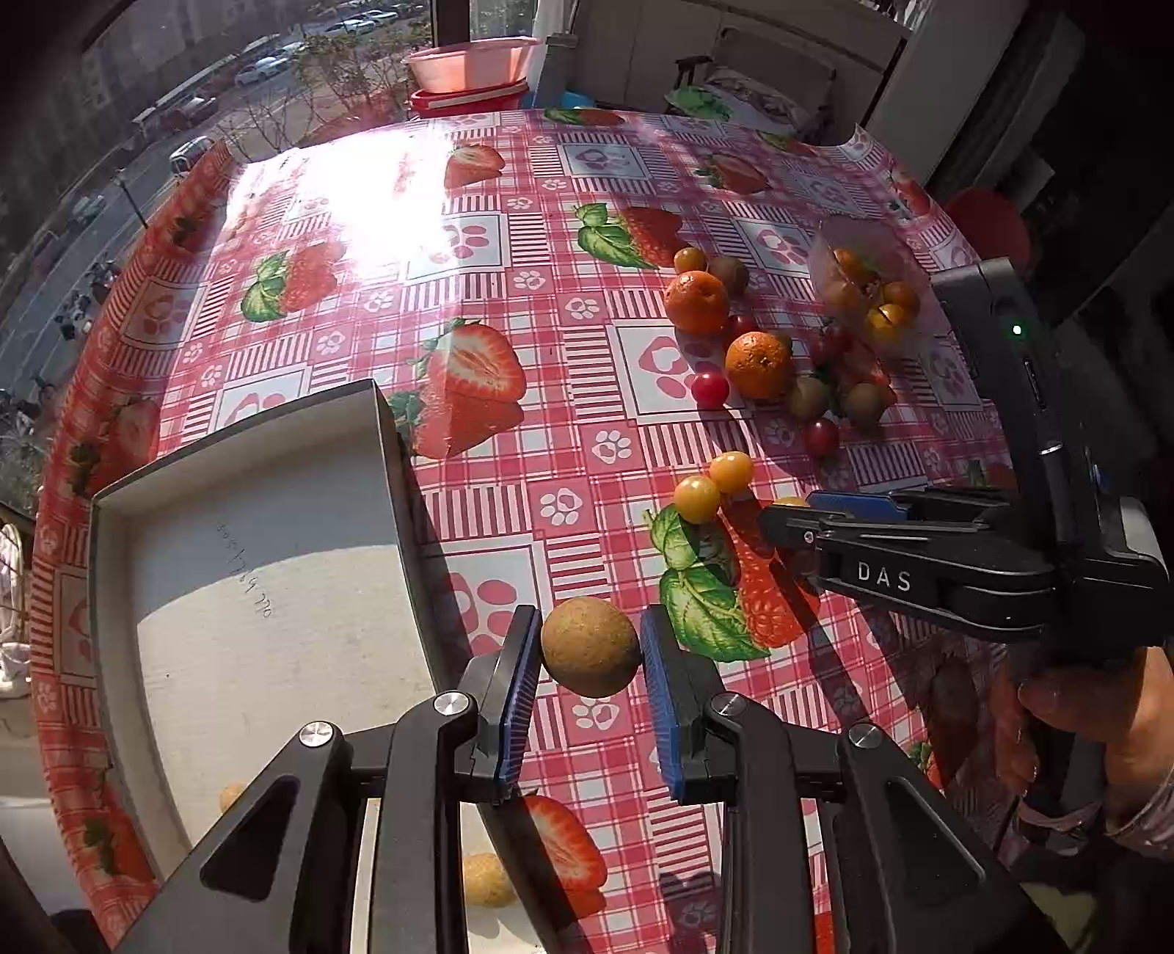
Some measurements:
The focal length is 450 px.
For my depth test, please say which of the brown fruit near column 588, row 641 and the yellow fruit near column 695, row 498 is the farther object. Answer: the yellow fruit
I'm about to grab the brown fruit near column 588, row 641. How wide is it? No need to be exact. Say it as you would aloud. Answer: two centimetres
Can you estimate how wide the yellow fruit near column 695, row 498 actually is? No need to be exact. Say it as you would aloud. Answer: two centimetres
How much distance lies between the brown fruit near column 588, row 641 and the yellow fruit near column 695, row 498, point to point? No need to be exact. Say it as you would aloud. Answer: eleven centimetres
